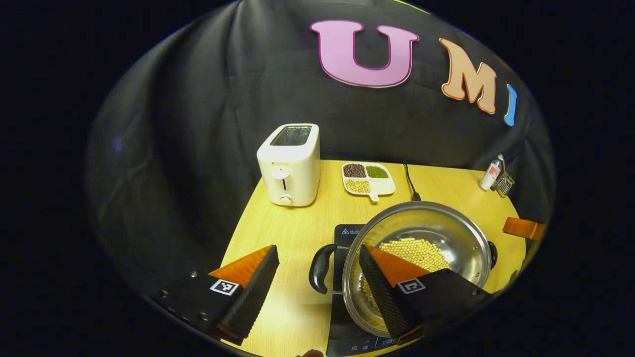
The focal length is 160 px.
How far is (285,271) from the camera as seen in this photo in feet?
0.789

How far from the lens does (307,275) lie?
23.5cm

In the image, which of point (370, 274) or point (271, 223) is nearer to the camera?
point (370, 274)

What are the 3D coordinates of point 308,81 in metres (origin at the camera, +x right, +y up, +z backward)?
(-0.029, 0.311, -0.346)

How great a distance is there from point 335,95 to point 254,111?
241mm

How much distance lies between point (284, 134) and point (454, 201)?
1.866 ft

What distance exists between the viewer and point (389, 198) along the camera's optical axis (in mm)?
399

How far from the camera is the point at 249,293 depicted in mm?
62

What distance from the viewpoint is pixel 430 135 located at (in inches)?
16.79

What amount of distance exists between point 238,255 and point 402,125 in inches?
22.96

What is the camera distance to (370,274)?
4.01 inches

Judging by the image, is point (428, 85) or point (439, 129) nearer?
point (428, 85)

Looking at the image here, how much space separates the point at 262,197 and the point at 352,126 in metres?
0.345

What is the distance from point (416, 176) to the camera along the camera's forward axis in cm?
47.7

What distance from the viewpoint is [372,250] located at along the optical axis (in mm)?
125

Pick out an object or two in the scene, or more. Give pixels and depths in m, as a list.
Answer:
- induction cooktop (347, 233): 0.268 m
- pot (416, 258): 0.186 m

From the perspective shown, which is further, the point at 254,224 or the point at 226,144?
the point at 226,144

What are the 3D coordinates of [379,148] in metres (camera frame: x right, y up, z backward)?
(0.201, 0.126, -0.490)
